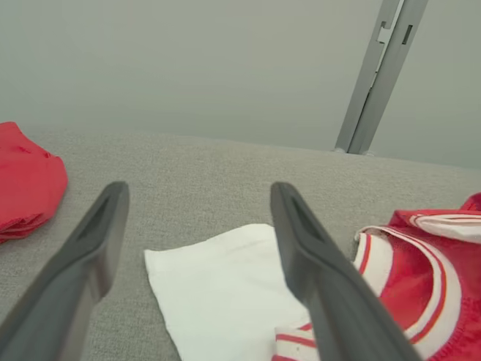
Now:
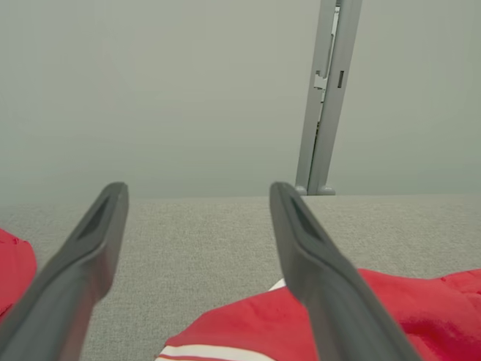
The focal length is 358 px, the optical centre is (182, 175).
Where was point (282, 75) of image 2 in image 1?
[344, 22]
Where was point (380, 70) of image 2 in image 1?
[455, 29]
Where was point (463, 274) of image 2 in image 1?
out of view
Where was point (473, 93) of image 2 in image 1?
out of view
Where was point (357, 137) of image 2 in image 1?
[414, 102]
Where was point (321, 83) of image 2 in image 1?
[384, 37]
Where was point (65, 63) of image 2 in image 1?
out of view
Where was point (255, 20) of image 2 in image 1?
out of view
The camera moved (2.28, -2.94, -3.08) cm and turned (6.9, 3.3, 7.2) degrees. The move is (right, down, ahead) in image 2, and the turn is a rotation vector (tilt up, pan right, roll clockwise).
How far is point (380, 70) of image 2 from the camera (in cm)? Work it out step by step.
Match in image 1: (455, 29)
Lens distortion: too large to triangulate
Depth by eye ≈ 71.6 cm
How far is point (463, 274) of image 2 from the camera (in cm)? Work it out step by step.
Match in image 1: out of view, so can't triangulate
Depth by eye ≈ 32.6 cm
